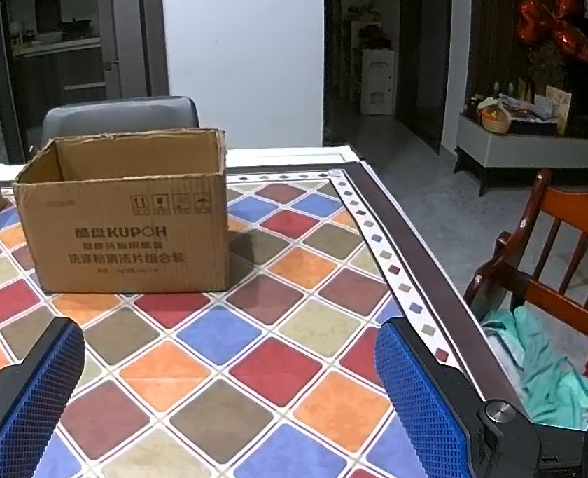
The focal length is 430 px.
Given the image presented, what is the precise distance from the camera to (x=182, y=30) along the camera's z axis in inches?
54.41

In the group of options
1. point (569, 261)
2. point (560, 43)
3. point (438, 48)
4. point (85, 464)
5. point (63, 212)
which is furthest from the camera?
point (438, 48)

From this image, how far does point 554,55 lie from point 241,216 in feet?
8.479

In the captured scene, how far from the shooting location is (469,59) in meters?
2.324

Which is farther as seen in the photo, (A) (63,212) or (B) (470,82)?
(B) (470,82)

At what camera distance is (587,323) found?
1.964ft

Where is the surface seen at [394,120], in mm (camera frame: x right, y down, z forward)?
(887, -994, 3572)

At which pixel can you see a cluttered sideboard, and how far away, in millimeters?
[525, 139], 2189 millimeters

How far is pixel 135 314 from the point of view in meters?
0.448

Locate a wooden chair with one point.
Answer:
(574,251)

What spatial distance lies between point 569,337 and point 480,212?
989 mm

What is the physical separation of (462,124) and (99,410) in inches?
101.57

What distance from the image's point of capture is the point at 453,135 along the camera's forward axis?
8.797 feet

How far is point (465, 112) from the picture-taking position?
2.439 m

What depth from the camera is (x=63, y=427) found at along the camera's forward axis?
1.021 ft

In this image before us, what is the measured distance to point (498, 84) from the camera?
7.712 ft

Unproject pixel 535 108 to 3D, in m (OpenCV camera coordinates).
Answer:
(1.496, -0.735, 2.252)

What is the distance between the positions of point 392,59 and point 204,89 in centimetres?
247.5

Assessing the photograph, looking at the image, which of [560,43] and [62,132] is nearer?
[62,132]
